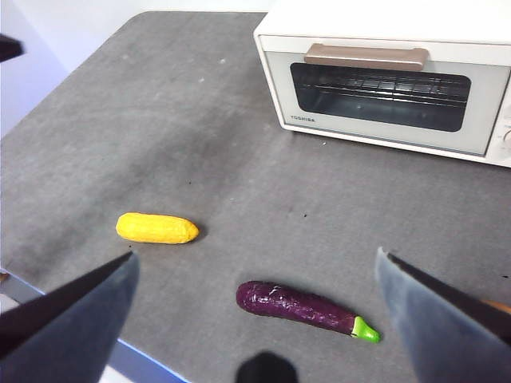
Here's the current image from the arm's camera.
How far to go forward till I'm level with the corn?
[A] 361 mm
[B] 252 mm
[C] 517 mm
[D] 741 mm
[A] 361 mm
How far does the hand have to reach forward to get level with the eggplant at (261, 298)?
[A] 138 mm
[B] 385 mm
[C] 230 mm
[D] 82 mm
[C] 230 mm
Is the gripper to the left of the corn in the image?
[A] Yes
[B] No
[B] No
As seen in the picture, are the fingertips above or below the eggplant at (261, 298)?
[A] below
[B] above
[B] above
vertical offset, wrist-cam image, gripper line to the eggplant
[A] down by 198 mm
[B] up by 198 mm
[A] down by 198 mm
